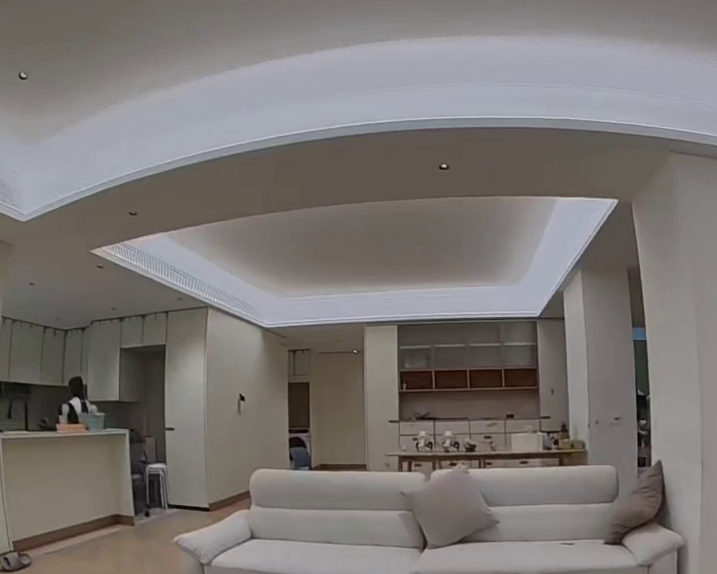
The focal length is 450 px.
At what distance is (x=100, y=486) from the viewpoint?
3.790 metres

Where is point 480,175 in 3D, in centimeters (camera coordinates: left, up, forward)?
(-63.5, 62.7, 238.3)

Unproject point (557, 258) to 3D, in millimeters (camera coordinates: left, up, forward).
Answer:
(-1881, 335, 4046)

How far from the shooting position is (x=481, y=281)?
5.265m

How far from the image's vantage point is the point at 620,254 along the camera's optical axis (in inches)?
130.39

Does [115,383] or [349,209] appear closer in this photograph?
[349,209]

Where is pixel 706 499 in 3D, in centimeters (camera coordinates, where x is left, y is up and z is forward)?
(-149.1, -86.9, 136.8)

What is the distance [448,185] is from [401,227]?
1.347 m

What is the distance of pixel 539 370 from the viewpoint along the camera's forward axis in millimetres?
4960

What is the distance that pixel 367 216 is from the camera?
3.675 m

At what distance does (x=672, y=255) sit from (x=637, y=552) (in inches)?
58.57

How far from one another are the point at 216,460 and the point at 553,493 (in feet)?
13.634

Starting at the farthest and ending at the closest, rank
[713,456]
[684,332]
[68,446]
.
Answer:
1. [68,446]
2. [684,332]
3. [713,456]

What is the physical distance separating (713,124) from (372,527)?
2.924 m

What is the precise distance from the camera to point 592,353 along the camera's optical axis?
3.537 m

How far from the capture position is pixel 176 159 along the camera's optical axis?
231.7 centimetres

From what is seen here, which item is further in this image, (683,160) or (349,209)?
(349,209)

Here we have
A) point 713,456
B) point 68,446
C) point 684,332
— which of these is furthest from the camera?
point 68,446

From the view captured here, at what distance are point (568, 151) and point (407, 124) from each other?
801 millimetres

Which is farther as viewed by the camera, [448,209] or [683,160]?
[448,209]

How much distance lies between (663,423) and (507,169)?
1.587 meters

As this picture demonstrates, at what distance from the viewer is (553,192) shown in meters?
2.462

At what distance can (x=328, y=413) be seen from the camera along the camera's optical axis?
19.309ft
